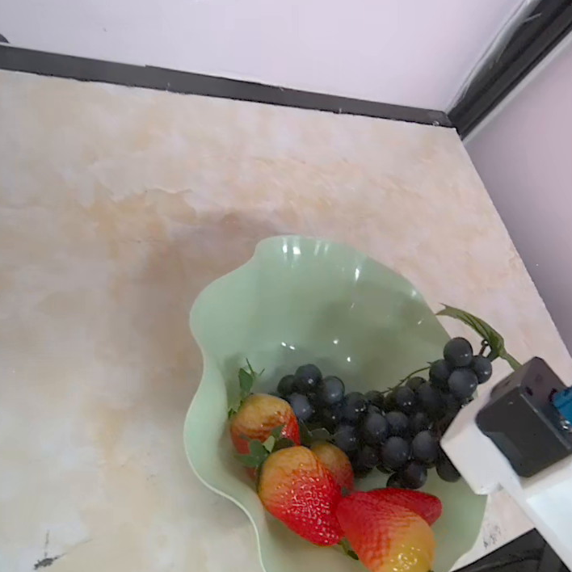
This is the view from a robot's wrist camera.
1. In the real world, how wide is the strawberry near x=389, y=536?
Approx. 3.6 cm
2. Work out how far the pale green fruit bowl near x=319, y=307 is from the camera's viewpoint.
Approx. 39.4 cm
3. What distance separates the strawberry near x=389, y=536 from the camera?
Approx. 28.7 cm
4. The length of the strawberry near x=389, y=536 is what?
Approx. 5.9 cm
